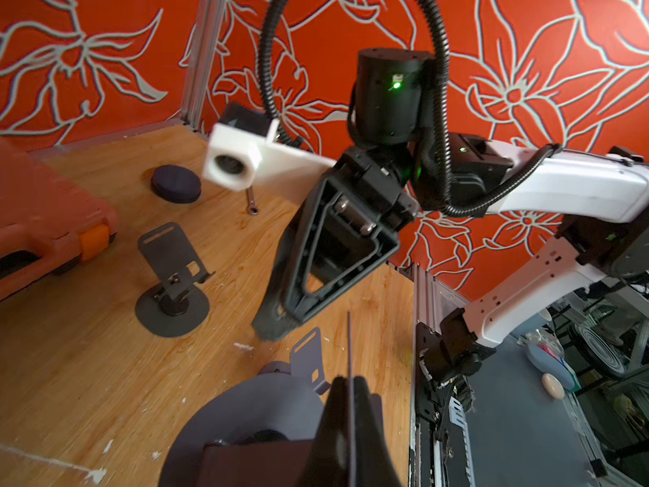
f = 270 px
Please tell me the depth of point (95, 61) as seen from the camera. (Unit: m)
0.487 meters
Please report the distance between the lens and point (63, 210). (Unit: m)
0.366 meters
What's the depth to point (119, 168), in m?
0.525 meters
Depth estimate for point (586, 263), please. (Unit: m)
0.325 meters
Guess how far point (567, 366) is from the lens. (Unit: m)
0.760 meters
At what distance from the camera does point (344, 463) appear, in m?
0.064 meters
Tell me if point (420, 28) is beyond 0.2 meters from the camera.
yep
